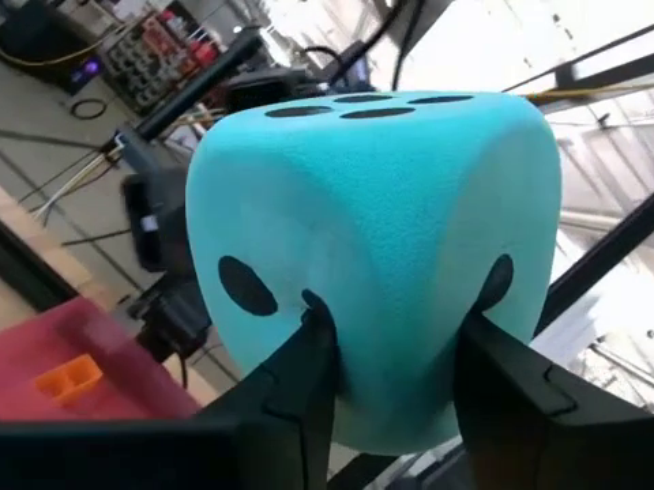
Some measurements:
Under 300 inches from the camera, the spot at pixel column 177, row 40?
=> Yes
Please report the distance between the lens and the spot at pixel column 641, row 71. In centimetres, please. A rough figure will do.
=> 146 centimetres
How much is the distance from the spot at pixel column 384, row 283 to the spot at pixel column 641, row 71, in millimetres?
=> 1847 millimetres
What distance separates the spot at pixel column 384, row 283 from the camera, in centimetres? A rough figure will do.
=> 8 centimetres
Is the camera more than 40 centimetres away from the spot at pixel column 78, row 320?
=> Yes
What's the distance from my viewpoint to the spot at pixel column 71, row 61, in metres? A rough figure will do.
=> 4.25 metres
